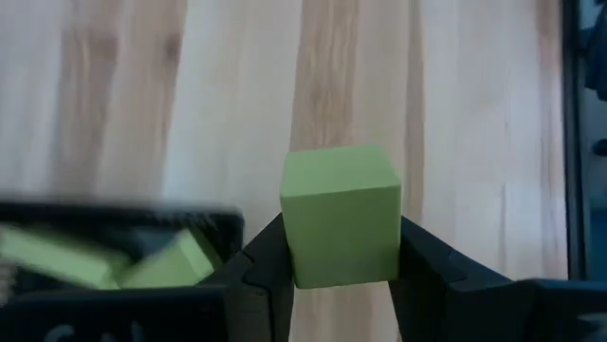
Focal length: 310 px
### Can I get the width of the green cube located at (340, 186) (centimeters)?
3.1

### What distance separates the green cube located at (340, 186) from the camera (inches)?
3.2

